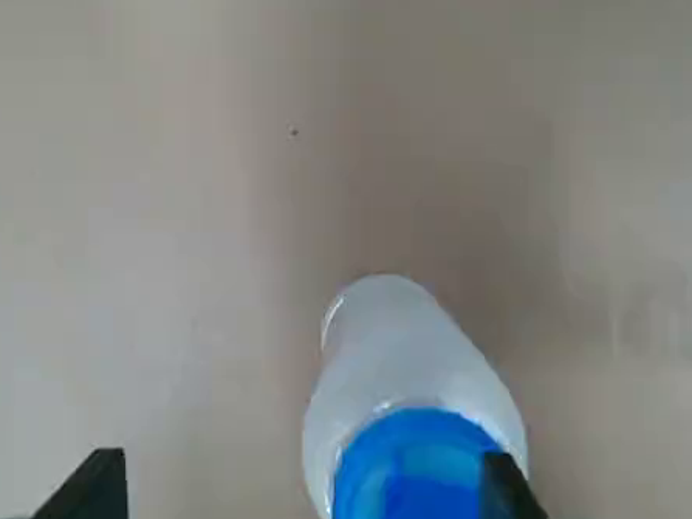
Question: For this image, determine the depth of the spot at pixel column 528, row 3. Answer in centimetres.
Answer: Somewhere near 40.4 cm.

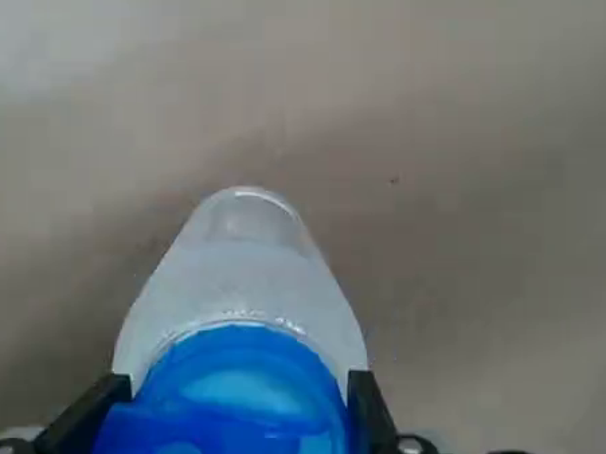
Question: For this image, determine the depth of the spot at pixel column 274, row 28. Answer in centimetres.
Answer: Somewhere near 40.2 cm.

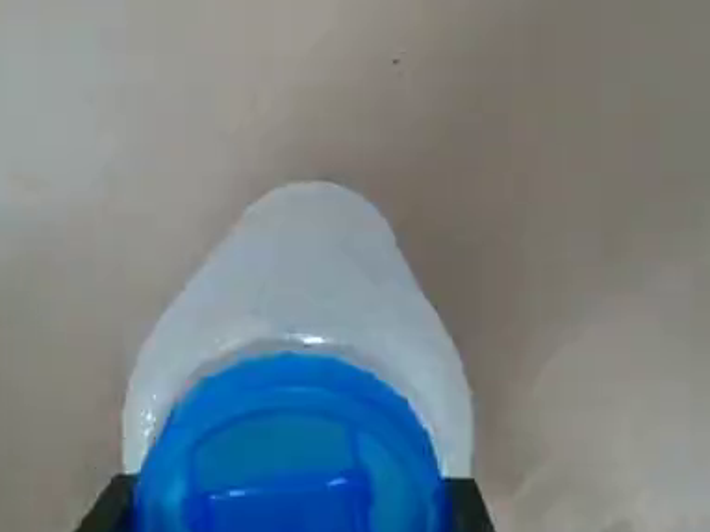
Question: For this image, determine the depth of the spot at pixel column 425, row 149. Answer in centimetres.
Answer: Somewhere near 39.5 cm.

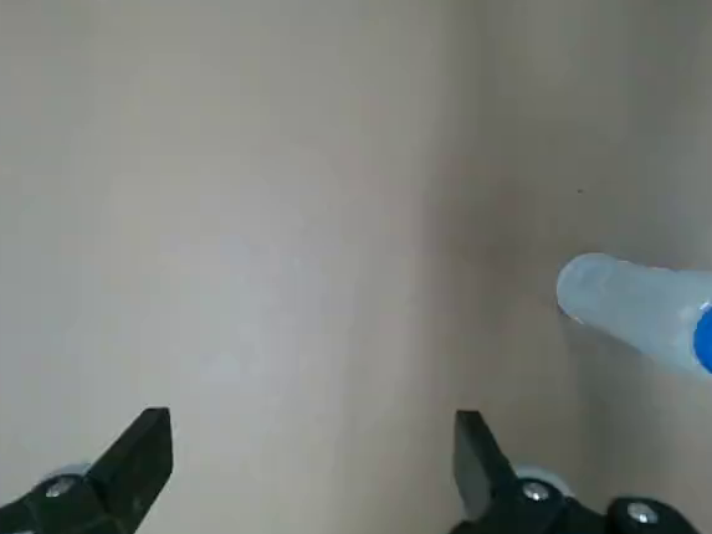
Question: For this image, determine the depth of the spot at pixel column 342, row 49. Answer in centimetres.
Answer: Somewhere near 56.0 cm.

